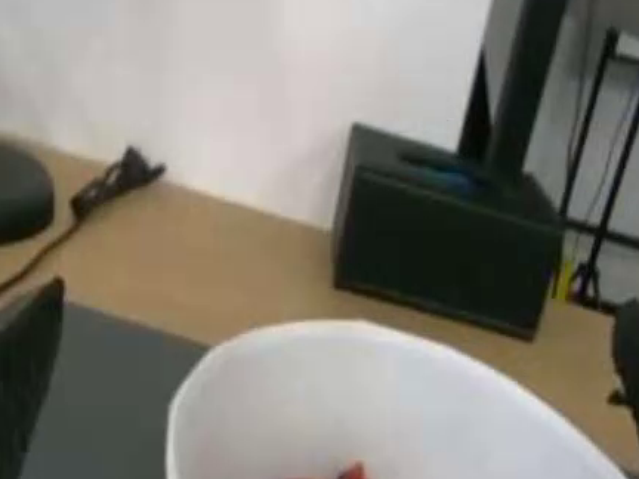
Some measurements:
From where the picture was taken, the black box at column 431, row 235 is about 66 centimetres away.
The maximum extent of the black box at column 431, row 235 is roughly 21 centimetres.
